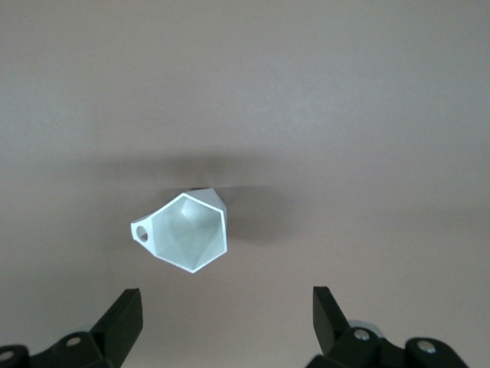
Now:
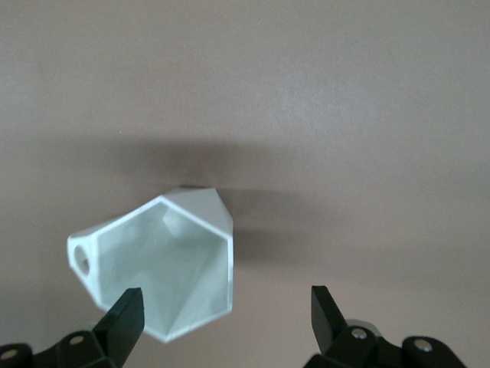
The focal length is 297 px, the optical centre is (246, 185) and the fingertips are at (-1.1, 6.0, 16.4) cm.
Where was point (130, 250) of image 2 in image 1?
[166, 229]
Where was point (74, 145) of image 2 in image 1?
[119, 166]
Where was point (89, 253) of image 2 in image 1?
[147, 229]
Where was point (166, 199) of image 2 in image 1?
[187, 195]
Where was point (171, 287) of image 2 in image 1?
[192, 248]
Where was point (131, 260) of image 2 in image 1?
[168, 234]
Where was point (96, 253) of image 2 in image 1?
[151, 228]
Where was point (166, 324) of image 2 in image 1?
[192, 264]
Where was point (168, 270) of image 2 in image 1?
[189, 240]
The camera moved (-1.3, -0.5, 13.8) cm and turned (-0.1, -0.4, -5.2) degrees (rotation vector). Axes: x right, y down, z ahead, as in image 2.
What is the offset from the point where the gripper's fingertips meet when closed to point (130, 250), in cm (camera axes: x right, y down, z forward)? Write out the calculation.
Match in image 1: (166, 229)
Lens distortion: small
With the camera's turn undone = (166, 229) rotated by (0.1, 0.4, 5.2) degrees = (165, 221)
Parallax in x = 165 − 130 = 35 px
Pixels from centre = 165 − 246 = -81 px
Depth = (focal length × move right − pixels from centre × move ahead) / parallax = (297 × (-1.3) − (-81) × 13.8) / 35 = (-386.1 − (-1117.8)) / 35 = 731.7 / 35 = 20.9 cm
Right of the camera = (x − centre x) × depth / focal length = (130 − 246) × 20.9 / 297 = -8.2 cm
Down from the camera = (y − centre y) × depth / focal length = (250 − 185) × 20.9 / 297 = 4.6 cm
From the fingertips = (right, down, depth) − fingertips = (-8.2, 4.6, 20.9) − (-1.1, 6.0, 16.4) = (-7.1, -1.4, 4.5) cm
Between the fingers? no
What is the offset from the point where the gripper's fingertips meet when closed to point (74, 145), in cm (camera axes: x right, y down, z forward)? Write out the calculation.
Match in image 1: (119, 166)
Lens distortion: small
With the camera's turn undone = (119, 166) rotated by (0.1, 0.4, 5.2) degrees = (124, 154)
Parallax in x = 124 − 74 = 50 px
Pixels from centre = 124 − 246 = -122 px
Depth = (focal length × move right − pixels from centre × move ahead) / parallax = (297 × (-1.3) − (-122) × 13.8) / 50 = (-386.1 − (-1683.6)) / 50 = 1297.5 / 50 = 25.9 cm
Right of the camera ≈ -15.2 cm
Down from the camera ≈ -3.5 cm
From the fingertips = (right, down, depth) − fingertips = (-15.2, -3.5, 25.9) − (-1.1, 6.0, 16.4) = (-14.1, -9.5, 9.5) cm
Between the fingers? no
